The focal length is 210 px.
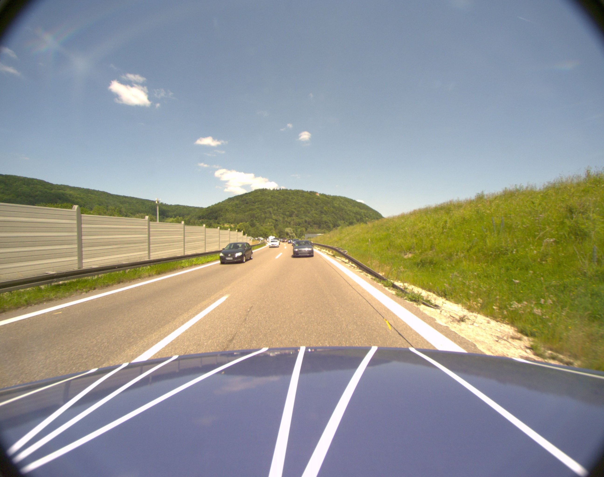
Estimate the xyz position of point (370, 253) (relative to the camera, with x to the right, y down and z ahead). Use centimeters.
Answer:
(466, 89, 1479)

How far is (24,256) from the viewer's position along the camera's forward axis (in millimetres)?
7240

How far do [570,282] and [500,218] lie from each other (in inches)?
208

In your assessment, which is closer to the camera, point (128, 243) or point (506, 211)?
point (506, 211)

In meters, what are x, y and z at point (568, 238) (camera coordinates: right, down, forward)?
(7.45, -0.08, 5.95)

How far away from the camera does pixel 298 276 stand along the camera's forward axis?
9.27 m

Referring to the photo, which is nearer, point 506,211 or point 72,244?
point 72,244

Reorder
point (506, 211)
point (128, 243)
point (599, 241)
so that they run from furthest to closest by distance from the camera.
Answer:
point (128, 243) → point (506, 211) → point (599, 241)

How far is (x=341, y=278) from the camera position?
27.6 ft

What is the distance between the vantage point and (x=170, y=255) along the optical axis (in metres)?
15.2

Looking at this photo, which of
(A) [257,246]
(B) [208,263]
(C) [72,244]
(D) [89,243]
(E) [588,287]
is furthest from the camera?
(A) [257,246]

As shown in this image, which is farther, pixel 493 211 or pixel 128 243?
pixel 128 243

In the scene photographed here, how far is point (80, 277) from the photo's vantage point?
720 centimetres

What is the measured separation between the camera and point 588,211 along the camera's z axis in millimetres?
6488

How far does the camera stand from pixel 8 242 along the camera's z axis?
6835 mm

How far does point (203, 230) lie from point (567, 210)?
22.6 metres

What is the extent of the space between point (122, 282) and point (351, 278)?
9.11m

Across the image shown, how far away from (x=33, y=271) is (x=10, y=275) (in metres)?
0.57

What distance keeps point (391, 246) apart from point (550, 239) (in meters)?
9.50

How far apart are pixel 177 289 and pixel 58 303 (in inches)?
115

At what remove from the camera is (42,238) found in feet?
25.3

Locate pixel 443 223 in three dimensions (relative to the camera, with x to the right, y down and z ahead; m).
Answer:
(8.48, -1.05, 12.80)

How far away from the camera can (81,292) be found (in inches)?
271
